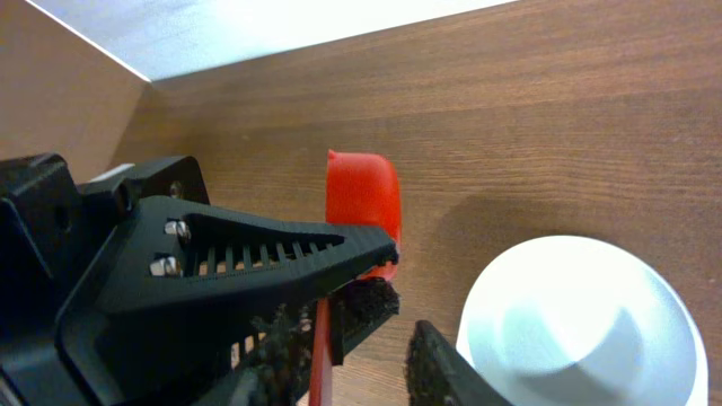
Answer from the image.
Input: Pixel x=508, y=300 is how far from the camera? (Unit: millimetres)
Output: Its depth is about 267 millimetres.
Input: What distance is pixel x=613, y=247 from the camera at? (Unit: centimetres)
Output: Roughly 21.9 centimetres.
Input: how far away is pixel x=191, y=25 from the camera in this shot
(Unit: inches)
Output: About 23.7 inches from the camera.
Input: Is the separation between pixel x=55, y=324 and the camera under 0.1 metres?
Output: yes
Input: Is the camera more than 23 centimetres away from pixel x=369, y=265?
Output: no
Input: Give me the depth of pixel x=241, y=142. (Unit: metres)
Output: Around 0.579 metres.
